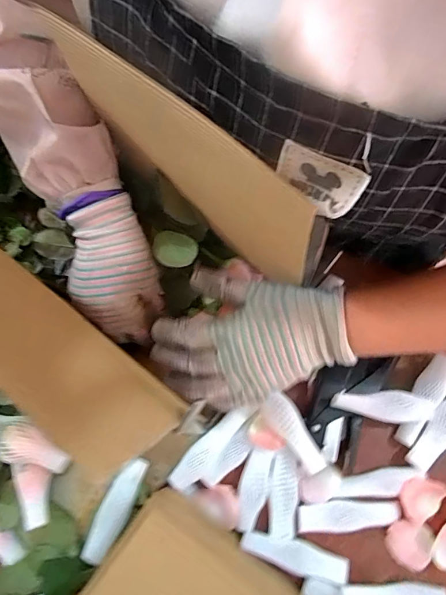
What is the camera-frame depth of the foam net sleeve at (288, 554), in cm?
34.3
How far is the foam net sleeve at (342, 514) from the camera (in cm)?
34.9
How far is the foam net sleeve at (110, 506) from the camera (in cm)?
35.1
